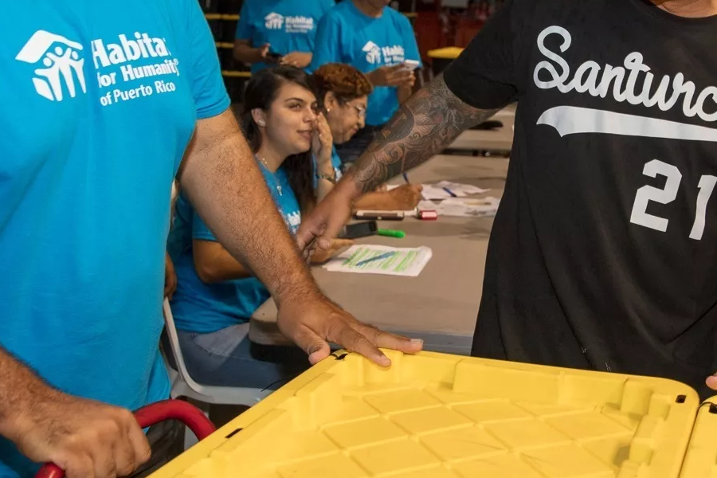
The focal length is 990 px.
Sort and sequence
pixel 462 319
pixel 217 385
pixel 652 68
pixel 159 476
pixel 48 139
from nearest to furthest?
pixel 159 476 → pixel 48 139 → pixel 652 68 → pixel 462 319 → pixel 217 385

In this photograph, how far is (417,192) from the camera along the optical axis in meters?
3.96

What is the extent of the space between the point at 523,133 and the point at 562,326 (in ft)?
1.27

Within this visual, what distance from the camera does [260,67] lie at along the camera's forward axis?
12.6 ft

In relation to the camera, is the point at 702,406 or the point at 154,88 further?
the point at 154,88

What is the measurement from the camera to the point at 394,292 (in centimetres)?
293

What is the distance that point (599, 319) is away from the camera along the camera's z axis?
6.21ft

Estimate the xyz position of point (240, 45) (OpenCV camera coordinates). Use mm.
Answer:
(-770, -1284, 6699)

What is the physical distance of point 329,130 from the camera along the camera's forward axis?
428cm

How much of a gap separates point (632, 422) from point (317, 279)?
5.93 feet

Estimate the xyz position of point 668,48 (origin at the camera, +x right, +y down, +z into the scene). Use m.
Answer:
(0.58, -0.35, 1.78)

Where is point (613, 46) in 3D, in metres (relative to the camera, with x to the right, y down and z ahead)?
(0.48, -0.36, 1.82)

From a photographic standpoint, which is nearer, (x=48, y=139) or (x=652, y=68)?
(x=48, y=139)

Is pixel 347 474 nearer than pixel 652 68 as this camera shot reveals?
Yes

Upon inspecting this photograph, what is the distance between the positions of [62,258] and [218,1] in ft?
39.0

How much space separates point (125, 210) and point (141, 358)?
28 centimetres

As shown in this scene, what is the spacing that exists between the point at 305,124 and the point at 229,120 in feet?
4.93

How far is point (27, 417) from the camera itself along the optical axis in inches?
51.9

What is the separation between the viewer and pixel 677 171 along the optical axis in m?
1.79

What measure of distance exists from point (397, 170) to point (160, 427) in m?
0.75

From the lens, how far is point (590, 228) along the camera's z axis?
73.0 inches

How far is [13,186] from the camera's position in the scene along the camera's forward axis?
1431 mm

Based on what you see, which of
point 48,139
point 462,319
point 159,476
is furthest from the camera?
point 462,319
